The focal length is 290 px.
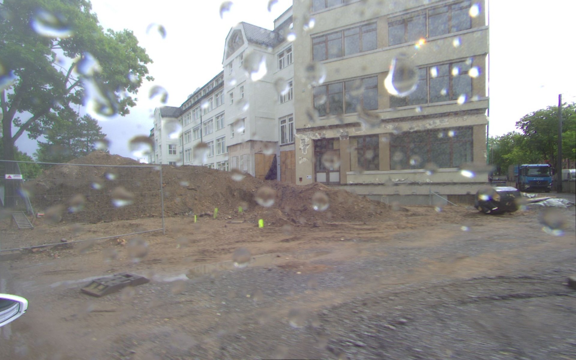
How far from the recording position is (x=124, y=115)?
12816 millimetres

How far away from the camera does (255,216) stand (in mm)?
12246

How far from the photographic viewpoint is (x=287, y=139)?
114ft

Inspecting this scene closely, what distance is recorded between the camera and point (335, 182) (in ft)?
75.8

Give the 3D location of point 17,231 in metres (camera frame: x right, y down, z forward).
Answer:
(-8.34, 1.36, 9.07)

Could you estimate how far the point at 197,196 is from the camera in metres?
13.4

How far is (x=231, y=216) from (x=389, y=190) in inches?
519

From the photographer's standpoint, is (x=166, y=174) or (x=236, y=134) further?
(x=236, y=134)

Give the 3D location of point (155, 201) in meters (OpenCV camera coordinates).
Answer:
(-5.69, 0.64, 12.63)

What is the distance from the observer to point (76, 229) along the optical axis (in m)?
9.06

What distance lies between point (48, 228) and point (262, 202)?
7585mm

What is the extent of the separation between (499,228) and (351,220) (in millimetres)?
4515

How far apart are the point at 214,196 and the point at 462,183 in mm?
15567

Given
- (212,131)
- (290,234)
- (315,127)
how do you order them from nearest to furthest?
(290,234) → (315,127) → (212,131)

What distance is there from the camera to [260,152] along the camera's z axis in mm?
35476

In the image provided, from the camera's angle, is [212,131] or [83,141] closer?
[212,131]

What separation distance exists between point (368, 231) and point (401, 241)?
160 centimetres

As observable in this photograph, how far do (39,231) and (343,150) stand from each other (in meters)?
18.4

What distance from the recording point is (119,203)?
12.7 metres

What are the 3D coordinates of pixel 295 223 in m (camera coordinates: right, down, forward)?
(0.25, 1.25, 9.96)

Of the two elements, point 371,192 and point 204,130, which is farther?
point 204,130

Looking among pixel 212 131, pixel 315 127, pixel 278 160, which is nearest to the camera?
pixel 315 127

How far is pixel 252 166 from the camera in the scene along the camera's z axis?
34.9m
